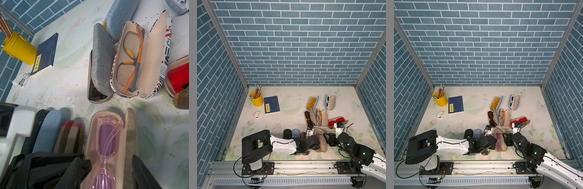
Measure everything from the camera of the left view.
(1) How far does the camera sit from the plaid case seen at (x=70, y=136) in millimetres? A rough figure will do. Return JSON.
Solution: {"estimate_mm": 221}
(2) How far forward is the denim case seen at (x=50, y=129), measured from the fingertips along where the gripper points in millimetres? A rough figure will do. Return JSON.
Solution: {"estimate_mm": 135}
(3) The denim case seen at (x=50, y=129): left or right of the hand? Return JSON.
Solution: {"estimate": "left"}
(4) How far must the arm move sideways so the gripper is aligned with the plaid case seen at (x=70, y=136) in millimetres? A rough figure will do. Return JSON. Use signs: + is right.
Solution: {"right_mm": -73}
